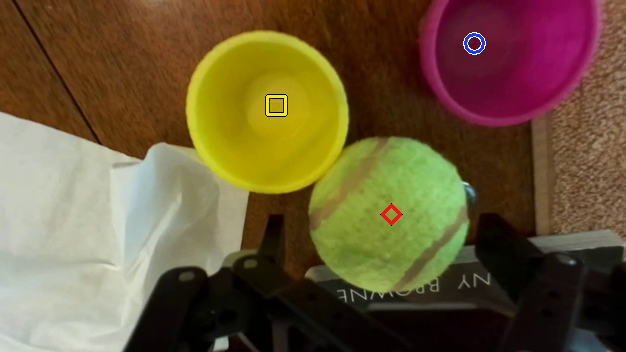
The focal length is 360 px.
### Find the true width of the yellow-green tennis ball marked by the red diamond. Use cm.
5.6cm

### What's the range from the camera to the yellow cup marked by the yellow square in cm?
16.0cm

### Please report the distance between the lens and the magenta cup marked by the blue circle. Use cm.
15.2cm

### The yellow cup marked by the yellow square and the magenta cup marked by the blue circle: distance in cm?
8.9cm

